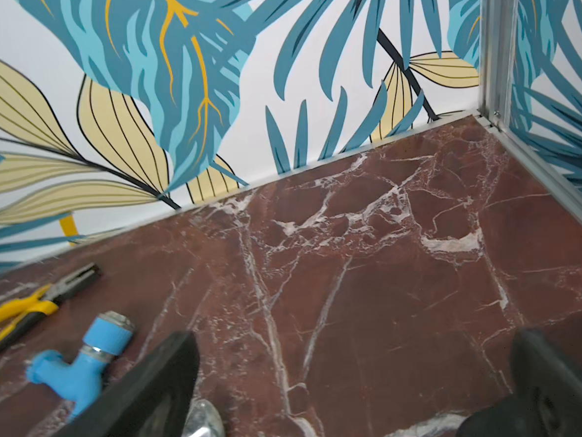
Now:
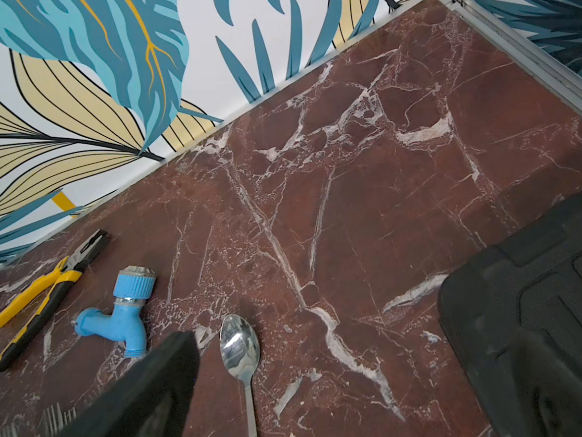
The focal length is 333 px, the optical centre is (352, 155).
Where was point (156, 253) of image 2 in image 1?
[142, 305]
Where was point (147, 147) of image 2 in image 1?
[168, 192]
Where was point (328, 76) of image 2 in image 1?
[361, 165]
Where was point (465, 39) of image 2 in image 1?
[501, 162]
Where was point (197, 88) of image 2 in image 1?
[233, 148]
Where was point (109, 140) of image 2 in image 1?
[136, 177]
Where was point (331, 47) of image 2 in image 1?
[368, 141]
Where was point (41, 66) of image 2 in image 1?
[105, 95]
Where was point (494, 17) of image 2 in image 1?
[529, 149]
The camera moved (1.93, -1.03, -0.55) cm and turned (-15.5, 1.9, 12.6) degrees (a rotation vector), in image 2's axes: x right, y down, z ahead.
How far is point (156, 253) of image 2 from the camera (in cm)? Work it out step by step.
Same point in image 1: (142, 305)
Lens distortion: small, but non-square pixels can throw off triangulation
Estimated depth ≈ 41.8 cm
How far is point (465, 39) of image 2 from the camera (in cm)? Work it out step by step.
Same point in image 1: (501, 162)
Lens distortion: small, but non-square pixels can throw off triangulation
Estimated depth ≈ 42.3 cm
